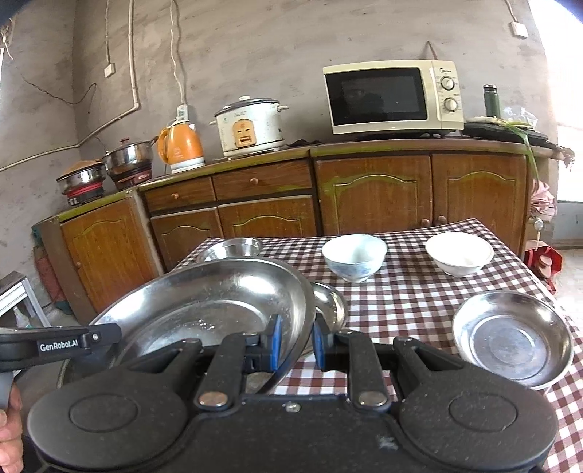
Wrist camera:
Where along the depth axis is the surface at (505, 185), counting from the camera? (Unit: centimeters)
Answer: ~66.2cm
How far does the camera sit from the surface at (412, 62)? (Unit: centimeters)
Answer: ~64.4cm
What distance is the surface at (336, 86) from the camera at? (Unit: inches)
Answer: ~29.9in
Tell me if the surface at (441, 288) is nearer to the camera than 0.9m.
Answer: yes
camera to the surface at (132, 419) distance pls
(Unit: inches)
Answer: ~1.7in
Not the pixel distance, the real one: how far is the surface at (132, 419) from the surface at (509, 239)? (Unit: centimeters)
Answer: ~105.3cm
